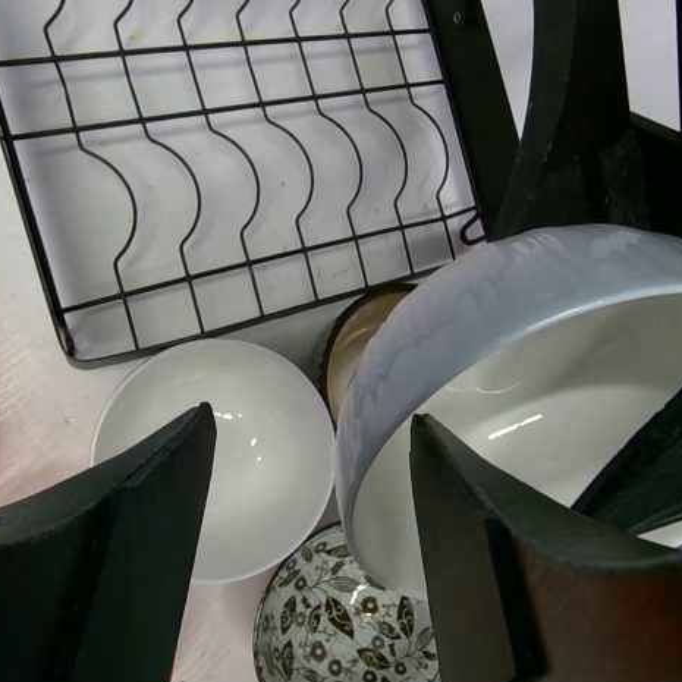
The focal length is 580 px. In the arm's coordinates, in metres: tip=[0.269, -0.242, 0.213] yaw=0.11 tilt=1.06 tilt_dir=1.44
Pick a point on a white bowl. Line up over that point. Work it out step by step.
White bowl: pixel (272, 468)
Spot straight below the gripper: (310, 423)
Offset right in the image ~ 0.048 m (as if seen from straight overhead; perspective puts the point's pixel left of the landing spot)
Offset up in the image ~ -0.024 m
Image right, in the arm's axes = (cos(yaw), sin(yaw)) = (cos(0.11), sin(0.11)) = (0.994, 0.110)
Image up, in the arm's axes = (-sin(yaw), cos(yaw)) = (-0.110, 0.994)
Move = offset right * image right + offset up * image up = 0.048 * (0.994, 0.110) + (-0.024) * (-0.110, 0.994) = (0.050, -0.019) m
Target = tip + move = (0.269, -0.242) + (0.050, -0.019) = (0.319, -0.261) m
Distance to move = sqrt(0.050**2 + (-0.019)**2) = 0.053 m
Lined up before the move (within 0.02 m)? 0.053 >= 0.02, so no
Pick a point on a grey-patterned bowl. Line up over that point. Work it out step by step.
Grey-patterned bowl: pixel (341, 638)
Spot straight below the gripper: (310, 423)
Offset right in the image ~ 0.098 m
Offset up in the image ~ -0.129 m
Image right, in the arm's axes = (cos(yaw), sin(yaw)) = (cos(0.11), sin(0.11)) = (0.994, 0.110)
Image up, in the arm's axes = (-sin(yaw), cos(yaw)) = (-0.110, 0.994)
Move = offset right * image right + offset up * image up = 0.098 * (0.994, 0.110) + (-0.129) * (-0.110, 0.994) = (0.112, -0.117) m
Target = tip + move = (0.269, -0.242) + (0.112, -0.117) = (0.381, -0.359) m
Distance to move = sqrt(0.112**2 + (-0.117)**2) = 0.162 m
Lined up before the move (within 0.02 m)? 0.162 >= 0.02, so no
